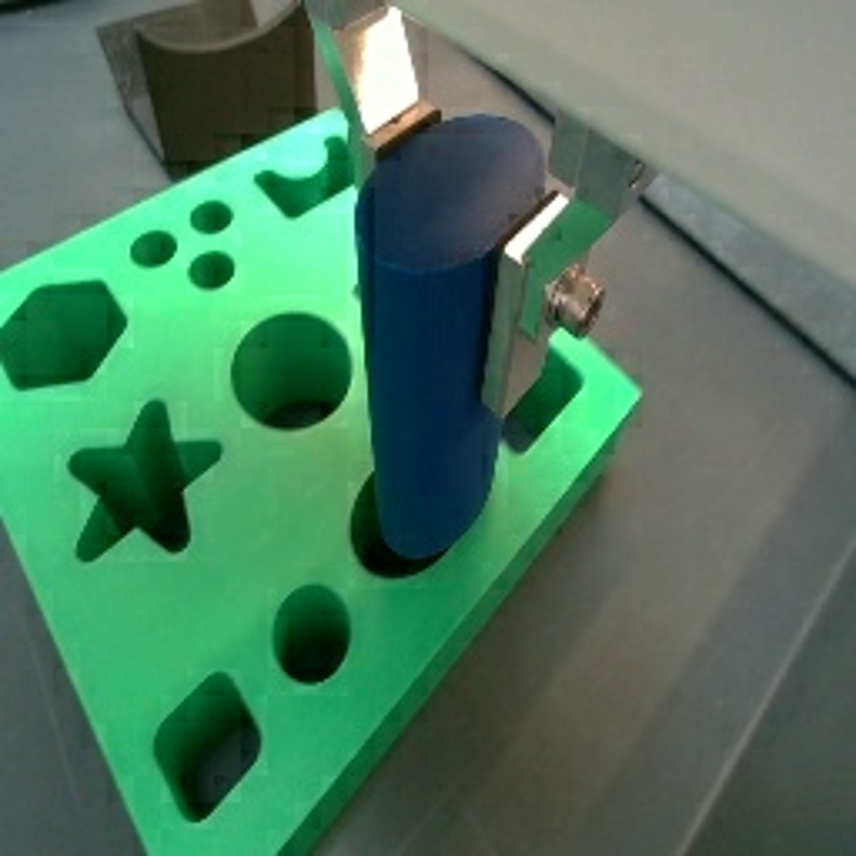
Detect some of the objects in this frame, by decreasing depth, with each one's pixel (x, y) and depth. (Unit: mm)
- brown curved block: [205, 81], 341 mm
- green shape sorter board: [148, 235], 262 mm

